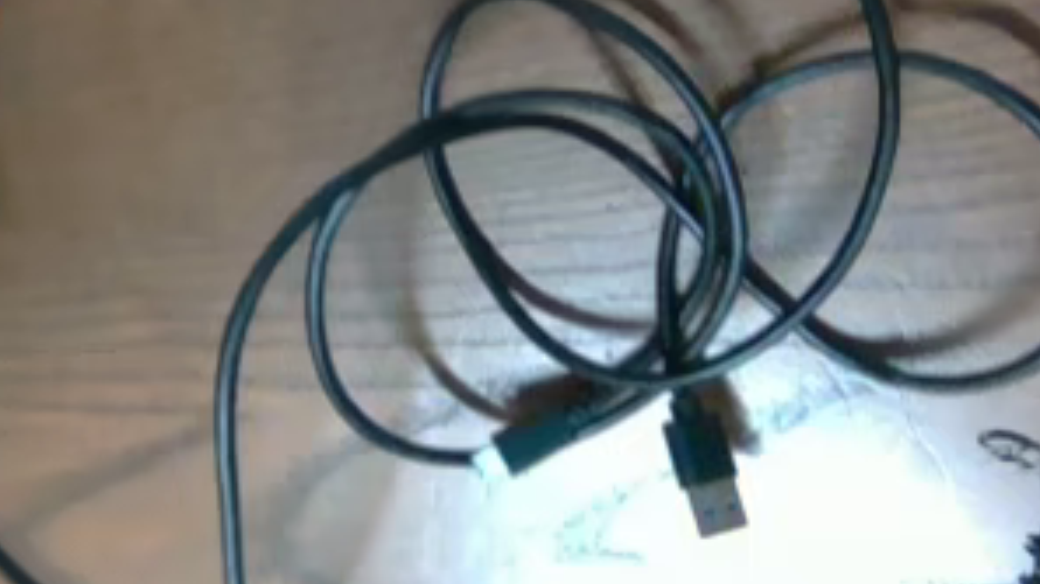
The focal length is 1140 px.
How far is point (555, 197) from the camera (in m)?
0.298
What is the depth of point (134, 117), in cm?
33.2
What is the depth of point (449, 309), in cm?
31.2
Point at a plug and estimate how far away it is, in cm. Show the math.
Pixel: (698, 435)
Endpoints: (681, 393), (727, 529)
Span in the image = √((727 − 681)² + (529 − 393)²) = 144 px
Physical span ≈ 3.6 cm
Distance = focal length × physical span / span in the image = 1140 × 3.6 / 144 = 28.5 cm
